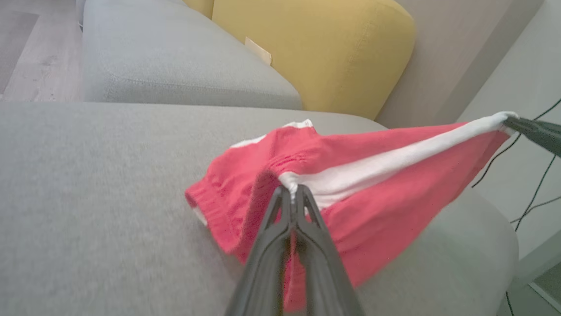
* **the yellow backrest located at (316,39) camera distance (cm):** 80.0
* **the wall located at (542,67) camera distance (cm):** 73.6
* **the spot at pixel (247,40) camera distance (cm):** 114.0
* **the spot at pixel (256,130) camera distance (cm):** 38.1
